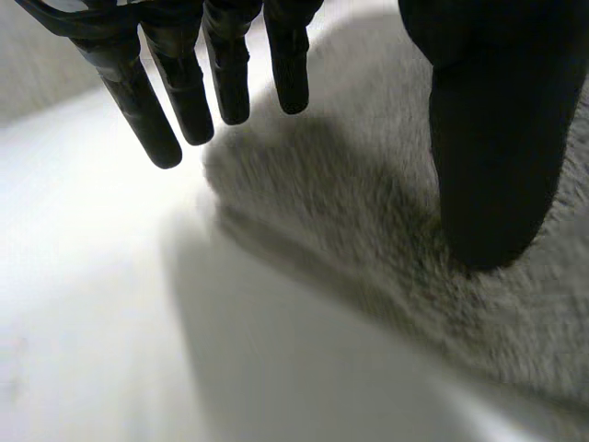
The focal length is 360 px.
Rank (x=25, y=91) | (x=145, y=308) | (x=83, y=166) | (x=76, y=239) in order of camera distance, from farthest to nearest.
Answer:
(x=25, y=91) → (x=83, y=166) → (x=76, y=239) → (x=145, y=308)

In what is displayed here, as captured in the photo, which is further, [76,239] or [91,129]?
[91,129]

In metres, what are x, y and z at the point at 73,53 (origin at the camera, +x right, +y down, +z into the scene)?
(-0.360, -0.276, 0.580)

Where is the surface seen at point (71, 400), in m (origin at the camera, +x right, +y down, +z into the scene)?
(-0.093, 0.073, 0.148)

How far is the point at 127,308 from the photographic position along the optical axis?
17.8cm

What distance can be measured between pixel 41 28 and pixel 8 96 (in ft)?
0.40

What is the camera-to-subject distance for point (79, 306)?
0.19 meters

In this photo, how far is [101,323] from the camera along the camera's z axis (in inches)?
6.89

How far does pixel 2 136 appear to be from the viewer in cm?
54.8

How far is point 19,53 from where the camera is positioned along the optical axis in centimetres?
55.6

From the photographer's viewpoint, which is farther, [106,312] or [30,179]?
[30,179]

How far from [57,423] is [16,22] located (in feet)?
2.08

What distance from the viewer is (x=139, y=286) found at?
18.7cm

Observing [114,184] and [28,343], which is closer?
[28,343]

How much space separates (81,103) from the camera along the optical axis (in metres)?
0.58

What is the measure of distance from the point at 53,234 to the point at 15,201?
11.7 centimetres

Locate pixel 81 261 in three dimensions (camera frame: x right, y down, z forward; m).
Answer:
(-0.129, 0.022, 0.217)

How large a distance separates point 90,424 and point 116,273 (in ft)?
0.27

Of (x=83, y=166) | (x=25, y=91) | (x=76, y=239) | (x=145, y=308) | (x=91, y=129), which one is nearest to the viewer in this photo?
(x=145, y=308)

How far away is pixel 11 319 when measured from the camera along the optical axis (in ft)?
0.64

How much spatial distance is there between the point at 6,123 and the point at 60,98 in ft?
0.31

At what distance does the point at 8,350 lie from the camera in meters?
0.18

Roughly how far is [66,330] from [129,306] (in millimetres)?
33
